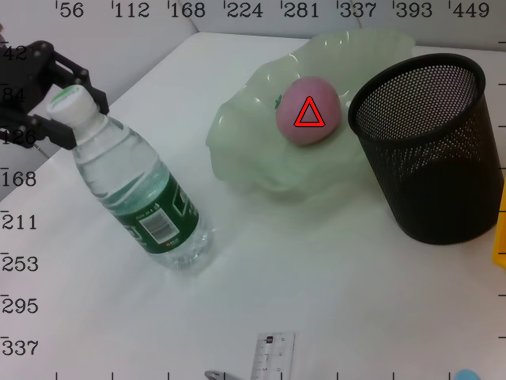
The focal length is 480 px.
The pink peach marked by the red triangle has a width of 6.6 cm.
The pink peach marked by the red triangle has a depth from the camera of 44.9 cm.
